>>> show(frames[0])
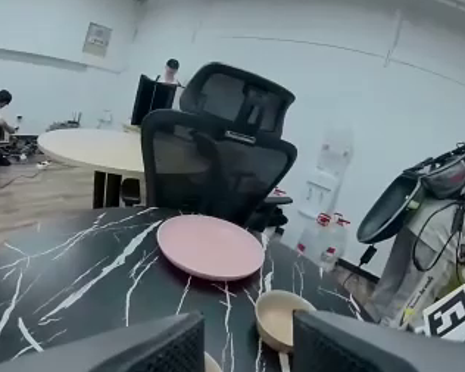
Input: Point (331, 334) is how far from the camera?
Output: about 6.2 cm
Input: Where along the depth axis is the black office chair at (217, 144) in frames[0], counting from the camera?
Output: about 63.9 cm
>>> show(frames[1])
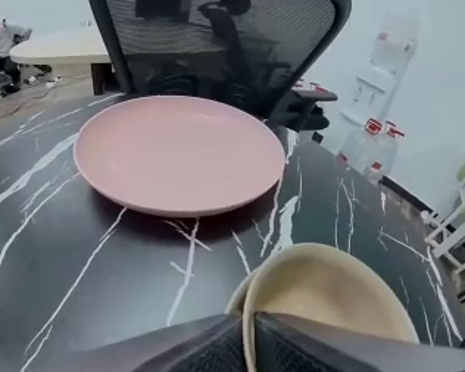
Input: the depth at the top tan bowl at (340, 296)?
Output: about 12.9 cm
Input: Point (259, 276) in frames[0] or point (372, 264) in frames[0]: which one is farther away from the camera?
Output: point (372, 264) in frames[0]
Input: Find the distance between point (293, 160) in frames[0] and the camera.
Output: about 77.8 cm
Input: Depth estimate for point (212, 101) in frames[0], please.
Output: about 60.8 cm
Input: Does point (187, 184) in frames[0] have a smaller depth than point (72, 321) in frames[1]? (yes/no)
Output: no
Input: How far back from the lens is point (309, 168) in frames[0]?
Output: about 217.9 cm
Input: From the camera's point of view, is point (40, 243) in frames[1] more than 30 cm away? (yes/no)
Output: no
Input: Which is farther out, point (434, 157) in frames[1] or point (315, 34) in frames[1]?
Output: point (434, 157) in frames[1]
